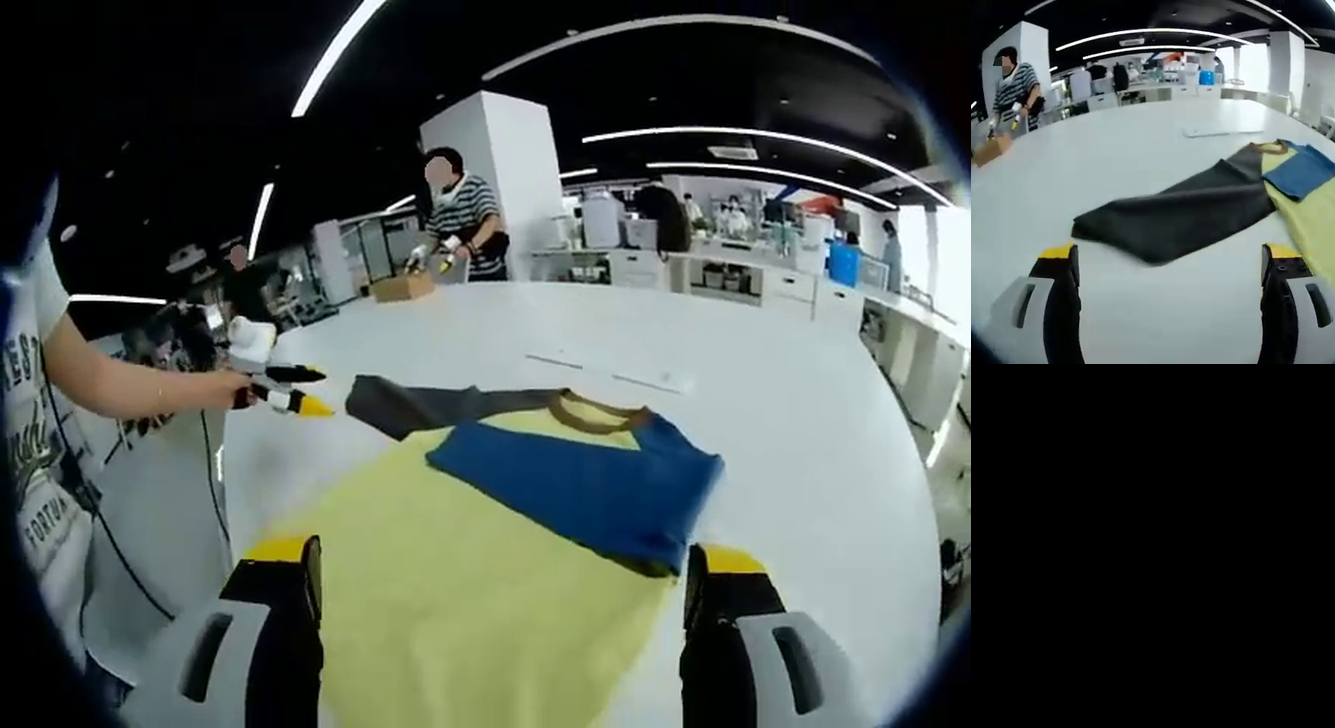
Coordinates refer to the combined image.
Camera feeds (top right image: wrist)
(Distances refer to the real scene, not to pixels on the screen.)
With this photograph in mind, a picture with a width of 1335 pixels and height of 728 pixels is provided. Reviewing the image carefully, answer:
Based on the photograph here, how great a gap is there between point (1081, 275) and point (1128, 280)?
0.060 m

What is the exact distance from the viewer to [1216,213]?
20.5 centimetres

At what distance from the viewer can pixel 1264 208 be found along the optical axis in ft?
0.641

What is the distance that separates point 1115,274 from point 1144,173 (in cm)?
19.1

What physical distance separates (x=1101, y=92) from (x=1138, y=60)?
4.066 metres

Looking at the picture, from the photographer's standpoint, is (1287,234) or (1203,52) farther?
(1203,52)

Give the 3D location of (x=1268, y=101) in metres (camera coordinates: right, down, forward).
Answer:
(2.115, -1.505, 2.146)

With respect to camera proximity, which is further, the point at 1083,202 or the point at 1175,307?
the point at 1083,202

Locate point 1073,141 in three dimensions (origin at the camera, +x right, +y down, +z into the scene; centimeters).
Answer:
(-27.9, -13.6, 50.2)

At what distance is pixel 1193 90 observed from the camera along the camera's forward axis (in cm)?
198.7

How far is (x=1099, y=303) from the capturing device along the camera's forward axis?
0.421ft

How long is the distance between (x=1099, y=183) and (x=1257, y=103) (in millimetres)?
1105

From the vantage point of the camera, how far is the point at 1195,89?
1981 mm

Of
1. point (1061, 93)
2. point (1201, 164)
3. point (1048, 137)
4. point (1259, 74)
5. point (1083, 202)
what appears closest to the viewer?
point (1083, 202)

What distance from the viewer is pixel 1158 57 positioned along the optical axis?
457.8 centimetres

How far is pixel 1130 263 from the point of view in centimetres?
16.8

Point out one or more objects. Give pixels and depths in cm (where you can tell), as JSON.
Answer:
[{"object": "brown collar", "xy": [1276, 145], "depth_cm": 33.7}, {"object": "blue sleeve", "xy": [1301, 171], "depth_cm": 23.8}, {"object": "cardboard box", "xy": [989, 149]}, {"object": "white table", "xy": [1110, 143], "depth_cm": 43.9}]

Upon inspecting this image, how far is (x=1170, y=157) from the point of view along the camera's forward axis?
1.108 ft
